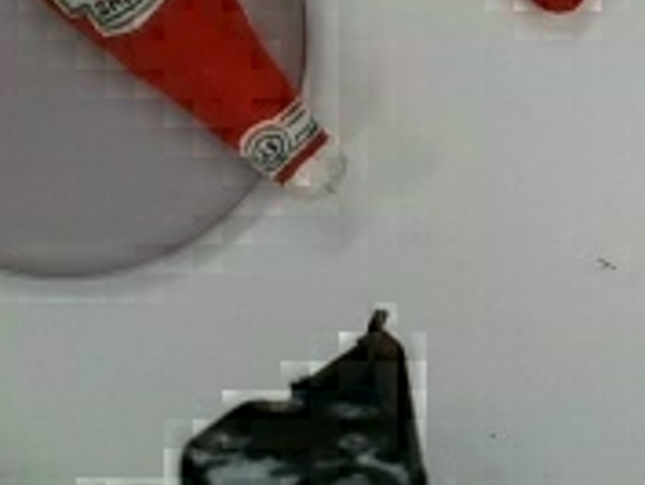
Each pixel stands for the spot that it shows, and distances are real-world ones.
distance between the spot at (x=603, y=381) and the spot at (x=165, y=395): 21.4 cm
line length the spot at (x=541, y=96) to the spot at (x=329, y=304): 14.6 cm
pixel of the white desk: (x=643, y=169)
